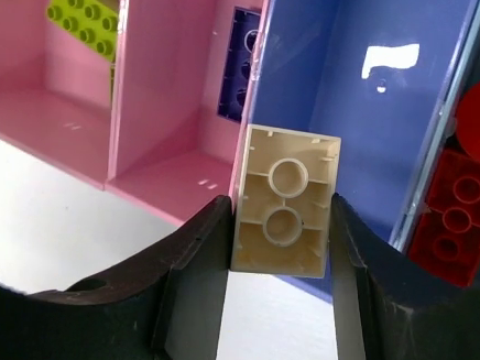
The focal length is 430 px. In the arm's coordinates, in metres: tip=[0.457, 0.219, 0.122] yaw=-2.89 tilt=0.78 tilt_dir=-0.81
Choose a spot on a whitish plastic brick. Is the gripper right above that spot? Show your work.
Whitish plastic brick: pixel (285, 198)
Where the gripper would land: (280, 206)
Gap right in the picture ≈ 0.006 m
Gap up in the picture ≈ 0.006 m
Picture right, in the arm's axes = (cos(yaw), sin(yaw)) = (cos(-2.89), sin(-2.89)) = (-0.969, -0.249)
Picture up, in the arm's axes = (-sin(yaw), cos(yaw)) = (0.249, -0.969)
Move = gap right × picture right + gap up × picture up = 0.006 × (-0.969, -0.249) + 0.006 × (0.249, -0.969) = (-0.004, -0.007) m
Target = tip + move = (0.457, 0.219) + (-0.004, -0.007) = (0.453, 0.212) m
Length of the move = √((-0.004)² + (-0.007)²) = 0.008 m
Lined up (within 0.02 m)? 0.008 < 0.02, so yes
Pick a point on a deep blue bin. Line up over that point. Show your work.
Deep blue bin: pixel (396, 142)
Where the gripper would land: (280, 206)
Gap right in the picture ≈ 0.017 m
Gap up in the picture ≈ 0.006 m
Picture right, in the arm's axes = (cos(yaw), sin(yaw)) = (cos(-2.89), sin(-2.89)) = (-0.969, -0.249)
Picture up, in the arm's axes = (-sin(yaw), cos(yaw)) = (0.249, -0.969)
Move = gap right × picture right + gap up × picture up = 0.017 × (-0.969, -0.249) + 0.006 × (0.249, -0.969) = (-0.015, -0.010) m
Target = tip + move = (0.457, 0.219) + (-0.015, -0.010) = (0.442, 0.209) m
Length of the move = √((-0.015)² + (-0.010)²) = 0.018 m
Already lined up (within 0.02 m)? 0.018 < 0.02, so yes
